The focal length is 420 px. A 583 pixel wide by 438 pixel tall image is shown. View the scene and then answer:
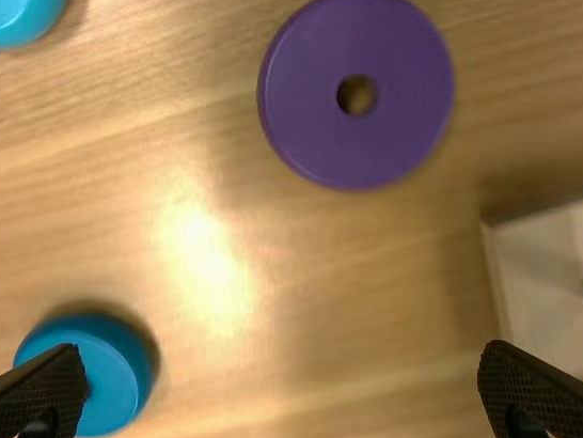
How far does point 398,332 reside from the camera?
21.4cm

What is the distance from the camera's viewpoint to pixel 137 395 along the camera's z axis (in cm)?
19.9

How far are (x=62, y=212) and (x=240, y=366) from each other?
117mm

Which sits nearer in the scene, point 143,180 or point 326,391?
point 143,180

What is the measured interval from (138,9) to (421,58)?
114mm

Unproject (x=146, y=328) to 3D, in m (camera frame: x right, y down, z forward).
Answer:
(-0.074, 0.056, 0.210)

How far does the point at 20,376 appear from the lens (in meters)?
0.068

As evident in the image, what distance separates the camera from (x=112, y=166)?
0.186 meters

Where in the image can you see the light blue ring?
[22, 19]

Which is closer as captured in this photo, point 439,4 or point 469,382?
point 439,4

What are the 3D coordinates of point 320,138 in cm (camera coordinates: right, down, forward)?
(1.1, -3.2, 16.6)

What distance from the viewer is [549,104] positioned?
0.183 metres

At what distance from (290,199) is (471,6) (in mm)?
108

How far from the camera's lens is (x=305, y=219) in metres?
0.196

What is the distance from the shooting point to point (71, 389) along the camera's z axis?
7.5 cm

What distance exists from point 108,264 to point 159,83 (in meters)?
0.089

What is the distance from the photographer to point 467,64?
17.8 centimetres

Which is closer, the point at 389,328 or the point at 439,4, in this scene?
the point at 439,4
